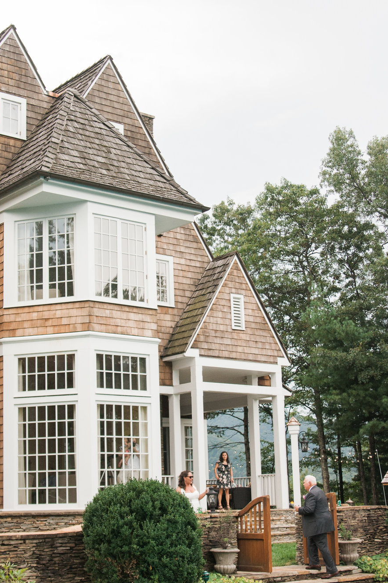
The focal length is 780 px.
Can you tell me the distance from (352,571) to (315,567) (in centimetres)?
102

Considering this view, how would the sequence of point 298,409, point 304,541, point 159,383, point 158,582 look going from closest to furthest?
point 158,582
point 304,541
point 159,383
point 298,409

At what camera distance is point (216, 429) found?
41654 millimetres

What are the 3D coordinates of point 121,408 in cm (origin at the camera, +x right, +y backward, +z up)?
(-147, -1598, -238)

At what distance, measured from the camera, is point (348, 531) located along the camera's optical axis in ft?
49.3

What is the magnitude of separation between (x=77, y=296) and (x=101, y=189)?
2.32 m

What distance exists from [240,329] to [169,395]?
2418 millimetres

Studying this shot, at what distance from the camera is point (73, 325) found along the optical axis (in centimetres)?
1576

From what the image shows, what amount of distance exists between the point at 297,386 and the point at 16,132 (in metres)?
24.7

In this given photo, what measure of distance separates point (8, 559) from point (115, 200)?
826 centimetres

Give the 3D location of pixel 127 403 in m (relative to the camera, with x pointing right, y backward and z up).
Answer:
(-1.37, -16.07, -2.30)

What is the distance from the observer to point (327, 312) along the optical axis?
33.7 metres

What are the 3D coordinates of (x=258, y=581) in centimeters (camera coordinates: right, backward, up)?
(97, -1185, -438)

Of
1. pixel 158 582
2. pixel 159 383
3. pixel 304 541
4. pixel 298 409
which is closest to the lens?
pixel 158 582

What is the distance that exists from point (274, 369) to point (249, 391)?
3.04 feet

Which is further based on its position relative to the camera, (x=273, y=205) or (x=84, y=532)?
(x=273, y=205)

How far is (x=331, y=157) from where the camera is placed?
1538 inches

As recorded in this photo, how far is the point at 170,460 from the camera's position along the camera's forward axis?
773 inches

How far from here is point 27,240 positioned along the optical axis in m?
16.6

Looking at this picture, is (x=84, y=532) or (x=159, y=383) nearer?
(x=84, y=532)

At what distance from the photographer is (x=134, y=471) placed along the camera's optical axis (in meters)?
15.9

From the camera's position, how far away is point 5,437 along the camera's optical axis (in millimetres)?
15736

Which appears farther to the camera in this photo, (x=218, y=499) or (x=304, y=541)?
(x=218, y=499)
